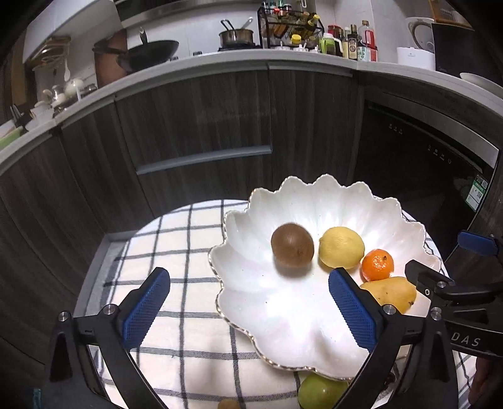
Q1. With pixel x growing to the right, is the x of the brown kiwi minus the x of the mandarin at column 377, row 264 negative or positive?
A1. negative

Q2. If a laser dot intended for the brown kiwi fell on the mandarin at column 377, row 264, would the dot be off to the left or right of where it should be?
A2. right

